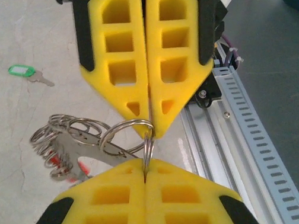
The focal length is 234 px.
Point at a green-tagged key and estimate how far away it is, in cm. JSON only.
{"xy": [28, 71], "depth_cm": 41.3}
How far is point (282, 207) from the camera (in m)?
0.303
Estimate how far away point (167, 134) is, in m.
0.358
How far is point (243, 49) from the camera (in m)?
0.480
